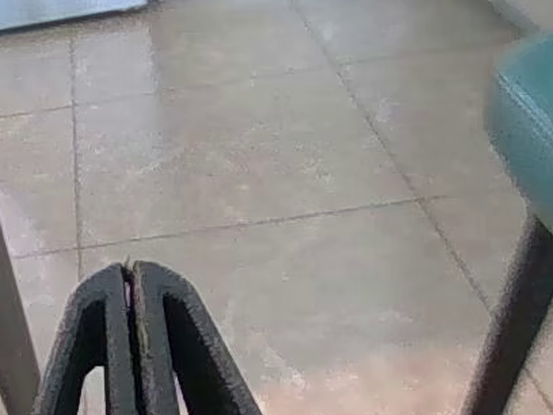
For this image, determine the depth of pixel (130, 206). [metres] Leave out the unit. 1.623
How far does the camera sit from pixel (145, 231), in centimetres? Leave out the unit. 155.2
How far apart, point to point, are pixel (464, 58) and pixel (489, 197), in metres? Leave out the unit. 0.548
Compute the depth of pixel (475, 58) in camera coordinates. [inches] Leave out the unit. 81.4
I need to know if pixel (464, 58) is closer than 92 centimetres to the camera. no
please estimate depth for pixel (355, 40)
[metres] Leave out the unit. 2.191
